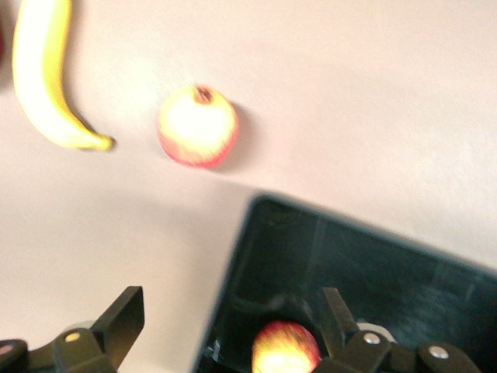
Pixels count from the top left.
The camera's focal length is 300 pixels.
Please tell me the depth of the apple at pixel column 199, row 120 as seen from the camera. Measure in metres.
about 0.264 m
Please tell me the depth of the banana as seen from the camera. Measure in metres.
about 0.326 m
What is the lateral distance, with direction, from the gripper tips to the banana (metres)?
left 0.217 m
Q: in the gripper's own frame, how should the end effector translate to align with the apple at pixel column 199, row 120 (metres)?
left 0.035 m, up 0.114 m
Using the camera on my hand, how far up or down is the banana from where I point (metres)?
up 0.225 m
